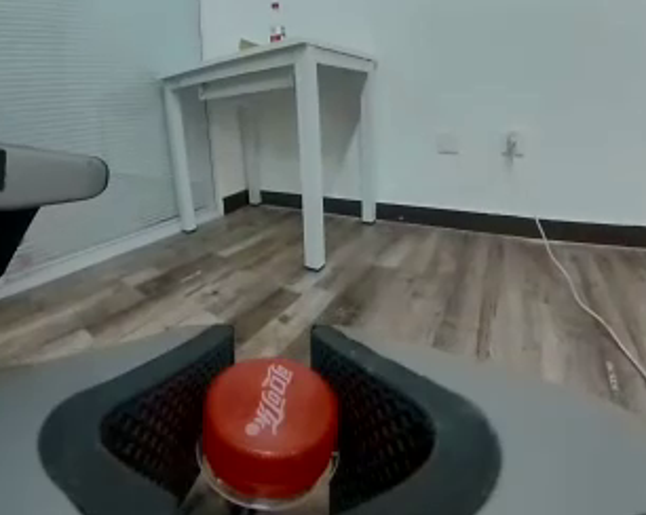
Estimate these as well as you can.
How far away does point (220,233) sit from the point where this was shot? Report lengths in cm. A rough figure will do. about 147cm
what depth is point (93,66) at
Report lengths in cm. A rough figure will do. about 91cm
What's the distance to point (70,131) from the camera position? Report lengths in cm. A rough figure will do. about 93cm
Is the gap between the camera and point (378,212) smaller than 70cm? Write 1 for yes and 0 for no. 0
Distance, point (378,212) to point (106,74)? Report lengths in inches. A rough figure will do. about 54in
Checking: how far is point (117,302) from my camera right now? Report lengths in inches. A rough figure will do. about 36in
